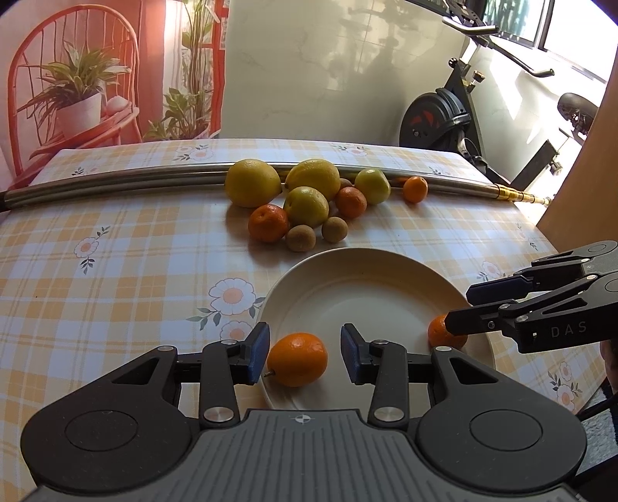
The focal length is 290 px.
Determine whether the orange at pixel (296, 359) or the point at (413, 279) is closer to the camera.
orange at pixel (296, 359)
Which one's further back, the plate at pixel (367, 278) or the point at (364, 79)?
point at (364, 79)
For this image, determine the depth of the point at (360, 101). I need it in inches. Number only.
53.0
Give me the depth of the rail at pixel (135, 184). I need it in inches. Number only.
12.1
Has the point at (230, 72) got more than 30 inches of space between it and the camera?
yes
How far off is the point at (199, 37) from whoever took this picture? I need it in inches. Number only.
28.9
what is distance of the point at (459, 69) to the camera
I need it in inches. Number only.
35.5
